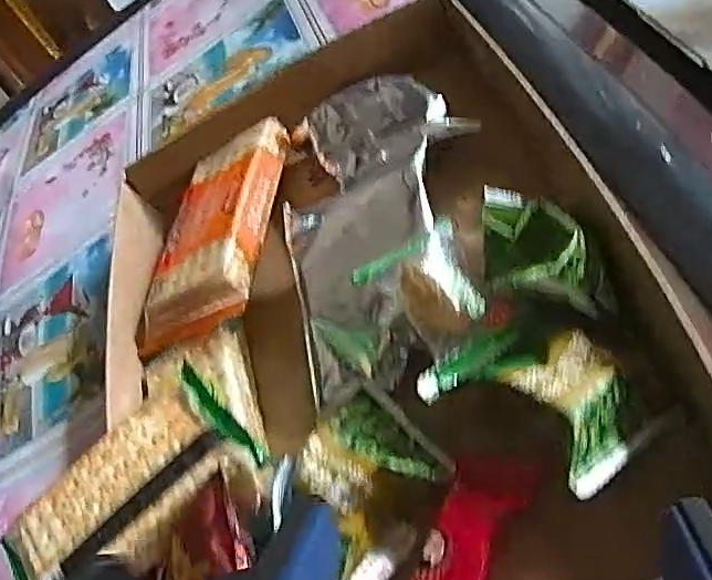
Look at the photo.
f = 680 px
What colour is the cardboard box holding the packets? Brown
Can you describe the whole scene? An open box holds a jumble of snack-like packets and crumpled wrappers, including an orange pack of what look like crackers. The box sits on a colourful patterned surface, and parts of the view are blurry.
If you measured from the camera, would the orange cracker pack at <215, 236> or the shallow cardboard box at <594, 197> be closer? the shallow cardboard box
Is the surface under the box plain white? No, the surface under the box has a colourful patterned covering with pink and blue panels.
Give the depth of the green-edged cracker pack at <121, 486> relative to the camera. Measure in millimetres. about 226 millimeters
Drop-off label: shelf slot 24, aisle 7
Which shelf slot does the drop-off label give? The label gives shelf slot 24.
